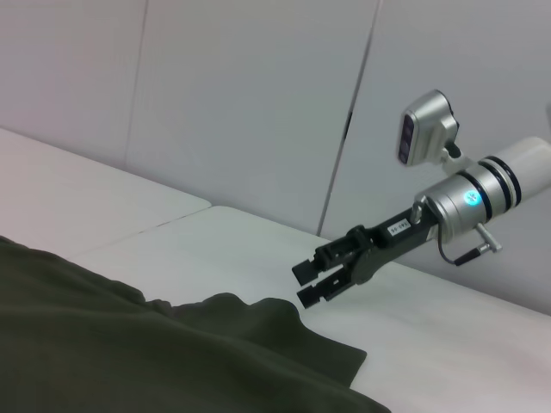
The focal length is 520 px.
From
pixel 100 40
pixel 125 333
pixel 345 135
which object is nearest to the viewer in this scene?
pixel 125 333

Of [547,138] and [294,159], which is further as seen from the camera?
[294,159]

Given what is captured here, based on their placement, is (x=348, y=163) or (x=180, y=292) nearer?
(x=180, y=292)

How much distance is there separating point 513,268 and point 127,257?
539 mm

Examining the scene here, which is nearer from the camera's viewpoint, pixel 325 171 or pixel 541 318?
pixel 541 318

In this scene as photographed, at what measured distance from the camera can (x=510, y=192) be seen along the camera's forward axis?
20.63 inches

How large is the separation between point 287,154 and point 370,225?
17.3 cm

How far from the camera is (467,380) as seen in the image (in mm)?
512

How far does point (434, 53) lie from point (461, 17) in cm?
5.6

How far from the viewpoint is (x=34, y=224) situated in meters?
0.629

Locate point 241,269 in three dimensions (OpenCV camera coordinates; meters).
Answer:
(-0.035, 0.074, 0.647)

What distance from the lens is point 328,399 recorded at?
40.4 cm

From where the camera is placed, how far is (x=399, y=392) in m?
0.466

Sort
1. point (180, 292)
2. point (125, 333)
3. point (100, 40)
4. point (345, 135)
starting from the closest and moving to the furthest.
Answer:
point (125, 333) < point (180, 292) < point (345, 135) < point (100, 40)

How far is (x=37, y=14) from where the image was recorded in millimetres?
948

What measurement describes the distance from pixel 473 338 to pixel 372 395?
0.215m

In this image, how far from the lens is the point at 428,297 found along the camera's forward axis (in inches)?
27.70

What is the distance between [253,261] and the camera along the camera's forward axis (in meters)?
0.681

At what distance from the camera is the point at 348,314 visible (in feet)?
1.950

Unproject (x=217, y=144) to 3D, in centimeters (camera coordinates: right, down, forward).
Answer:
(-8.8, -11.1, 88.3)

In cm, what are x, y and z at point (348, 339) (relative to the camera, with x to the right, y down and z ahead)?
(8.1, 13.3, 53.8)

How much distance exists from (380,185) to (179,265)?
0.347 m

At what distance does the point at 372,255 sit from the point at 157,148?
0.526 m
